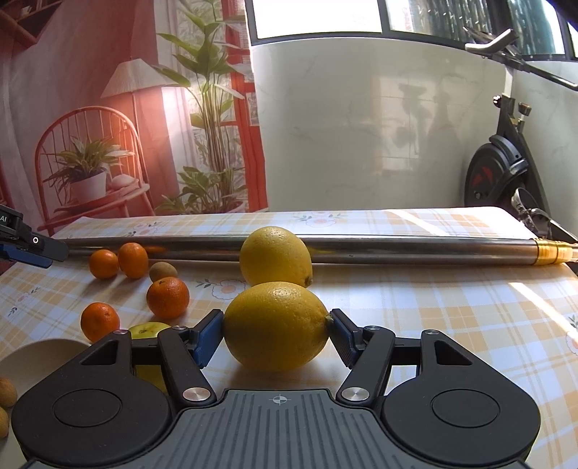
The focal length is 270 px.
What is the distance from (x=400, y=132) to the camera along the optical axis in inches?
43.80

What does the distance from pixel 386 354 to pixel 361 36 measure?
4.800 feet

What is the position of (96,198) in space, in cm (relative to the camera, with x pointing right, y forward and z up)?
(-63.7, 78.5, 19.2)

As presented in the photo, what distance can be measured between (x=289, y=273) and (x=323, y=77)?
3.973 feet

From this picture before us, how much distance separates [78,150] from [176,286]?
33.36 inches

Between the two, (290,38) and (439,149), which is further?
(439,149)

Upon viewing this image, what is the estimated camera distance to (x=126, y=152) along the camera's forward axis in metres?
0.796

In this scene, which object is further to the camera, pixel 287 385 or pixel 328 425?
pixel 287 385

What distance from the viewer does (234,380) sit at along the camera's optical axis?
6.16 inches

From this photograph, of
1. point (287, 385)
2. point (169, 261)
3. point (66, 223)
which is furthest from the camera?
point (66, 223)

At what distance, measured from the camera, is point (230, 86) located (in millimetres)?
908

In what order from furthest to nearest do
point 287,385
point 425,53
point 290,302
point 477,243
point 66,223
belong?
point 425,53
point 66,223
point 477,243
point 287,385
point 290,302

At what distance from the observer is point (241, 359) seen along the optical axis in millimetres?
127

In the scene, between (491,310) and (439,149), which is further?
(439,149)

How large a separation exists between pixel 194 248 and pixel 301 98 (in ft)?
3.703

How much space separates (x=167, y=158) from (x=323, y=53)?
852 mm

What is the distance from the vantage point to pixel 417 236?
0.232 metres

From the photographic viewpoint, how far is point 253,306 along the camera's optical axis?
0.122m

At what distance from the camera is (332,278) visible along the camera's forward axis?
9.39 inches

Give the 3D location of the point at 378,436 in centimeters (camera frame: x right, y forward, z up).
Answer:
(2.0, 4.2, -3.7)

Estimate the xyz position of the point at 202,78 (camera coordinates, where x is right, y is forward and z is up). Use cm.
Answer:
(-27.8, 83.6, 65.6)

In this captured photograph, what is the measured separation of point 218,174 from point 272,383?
988 millimetres

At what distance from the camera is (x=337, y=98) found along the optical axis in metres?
1.092
